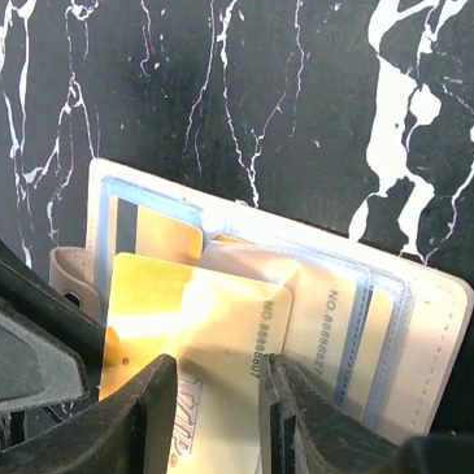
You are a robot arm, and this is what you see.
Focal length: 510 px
What's the straight-line gap from fingertip to the gold card seen at (216, 321)? Report lengths in centimetres. Digits only.
Answer: 1.2
